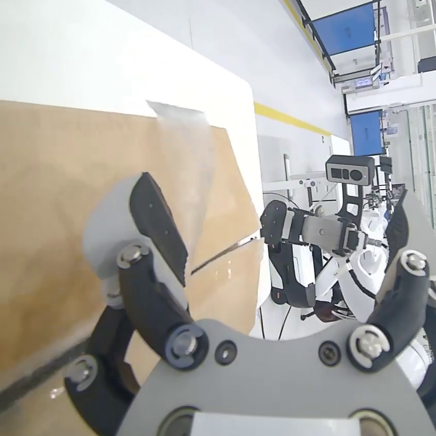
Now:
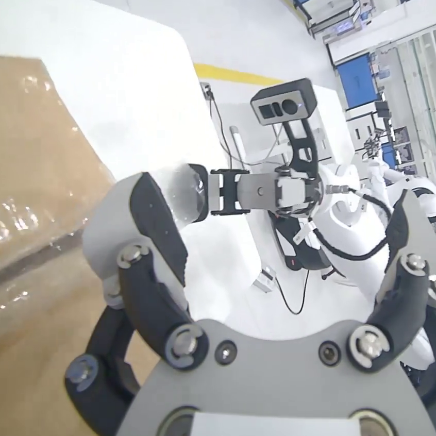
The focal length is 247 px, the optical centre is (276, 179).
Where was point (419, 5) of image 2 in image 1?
[434, 77]
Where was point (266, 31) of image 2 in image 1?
[295, 74]
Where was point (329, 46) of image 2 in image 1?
[346, 96]
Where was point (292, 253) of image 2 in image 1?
[280, 286]
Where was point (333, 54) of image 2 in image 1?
[348, 104]
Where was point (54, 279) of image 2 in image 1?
[221, 265]
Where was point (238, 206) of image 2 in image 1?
[301, 239]
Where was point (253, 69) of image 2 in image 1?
[277, 106]
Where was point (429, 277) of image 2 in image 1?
on the gripper
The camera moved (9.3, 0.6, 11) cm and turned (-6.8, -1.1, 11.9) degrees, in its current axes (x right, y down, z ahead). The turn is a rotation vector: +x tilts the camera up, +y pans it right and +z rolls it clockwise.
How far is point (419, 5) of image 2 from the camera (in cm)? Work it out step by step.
Match in image 1: (434, 77)
Lens distortion: too large to triangulate
Estimated depth: about 421.0 cm
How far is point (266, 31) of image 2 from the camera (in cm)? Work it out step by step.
Match in image 1: (295, 74)
Lens distortion: small
With the camera's turn undone = (295, 74) rotated by (6.8, 1.1, -11.9) degrees = (274, 35)
Parallax in x = 274 - 266 = 8 px, too small to triangulate
Estimated depth: about 281.5 cm
